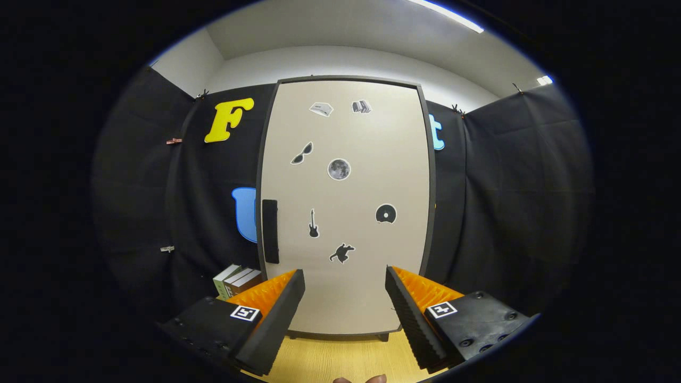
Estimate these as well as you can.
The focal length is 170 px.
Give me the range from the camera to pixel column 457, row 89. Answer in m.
0.980 m.
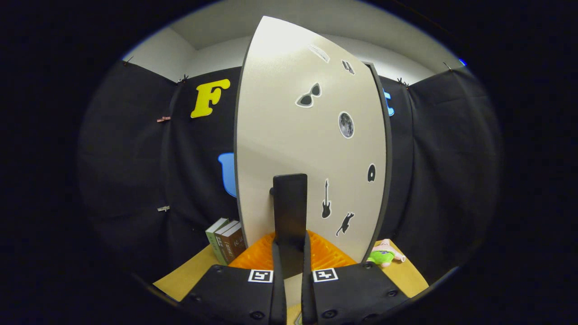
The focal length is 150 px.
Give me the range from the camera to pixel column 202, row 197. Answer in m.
0.745 m.
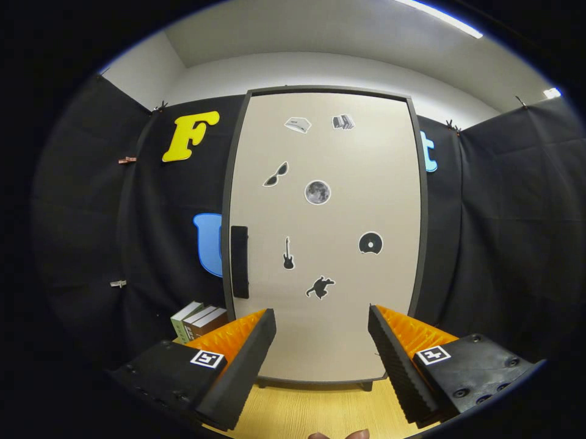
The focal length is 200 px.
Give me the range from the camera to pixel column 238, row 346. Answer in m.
0.089 m.
